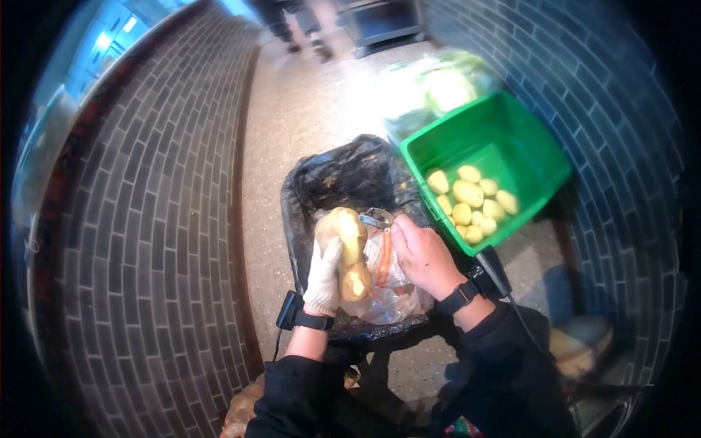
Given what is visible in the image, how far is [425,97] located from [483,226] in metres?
0.493

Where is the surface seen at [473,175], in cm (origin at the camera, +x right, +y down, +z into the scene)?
(44.7, -17.3, 73.8)

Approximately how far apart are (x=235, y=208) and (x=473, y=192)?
111.5 cm

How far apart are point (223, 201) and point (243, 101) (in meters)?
0.914

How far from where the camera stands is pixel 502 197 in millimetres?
688

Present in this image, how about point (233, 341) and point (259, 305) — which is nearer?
point (233, 341)

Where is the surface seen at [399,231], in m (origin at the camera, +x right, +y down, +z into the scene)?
(0.065, 0.014, 0.309)

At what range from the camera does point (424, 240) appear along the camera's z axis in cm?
28.3

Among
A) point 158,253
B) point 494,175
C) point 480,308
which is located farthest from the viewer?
point 494,175

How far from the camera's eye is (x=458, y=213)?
2.348 ft

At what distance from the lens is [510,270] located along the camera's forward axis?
0.693 meters

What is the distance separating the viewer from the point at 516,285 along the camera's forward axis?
67.7 cm

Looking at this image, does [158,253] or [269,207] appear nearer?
[158,253]

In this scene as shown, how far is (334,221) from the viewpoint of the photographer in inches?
13.05

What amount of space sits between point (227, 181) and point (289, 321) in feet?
3.281

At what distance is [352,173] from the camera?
0.671 m

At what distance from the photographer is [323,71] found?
4.266 ft

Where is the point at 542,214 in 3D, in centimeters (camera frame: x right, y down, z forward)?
(80.3, -3.1, 69.7)

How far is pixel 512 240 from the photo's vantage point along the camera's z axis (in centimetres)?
71.4

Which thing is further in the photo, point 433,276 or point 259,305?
point 259,305

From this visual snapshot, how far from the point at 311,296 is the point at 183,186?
33.09 inches

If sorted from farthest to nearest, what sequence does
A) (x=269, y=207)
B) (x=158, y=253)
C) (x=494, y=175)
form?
(x=269, y=207)
(x=494, y=175)
(x=158, y=253)

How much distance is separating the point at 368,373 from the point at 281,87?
1.792 meters
